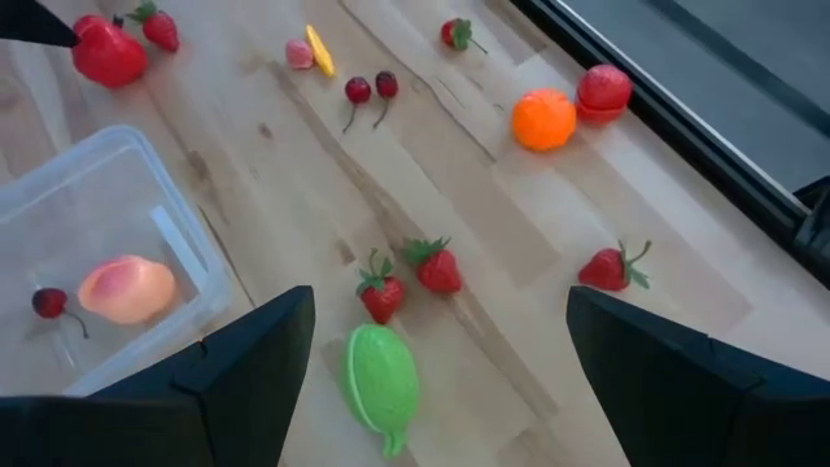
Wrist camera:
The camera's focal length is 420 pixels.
To slide the red fruit at x=108, y=53 until it touches the lime-green oval fruit at x=381, y=384, which way, left or right, must the red fruit at x=108, y=53 be pushed as seen in the image? right
From the camera's view, which way should the orange at x=542, y=122 not be slid if it is meant to get closer to the red fruit at x=108, y=53 sideways: right or left? right
If a pointer moved straight across the picture from left to right, would it pass the orange at x=542, y=122 before the lime-green oval fruit at x=381, y=384? no
Scanning upward from the bottom edge of the image, which of the orange at x=542, y=122 or the lime-green oval fruit at x=381, y=384 do you hit last? the orange
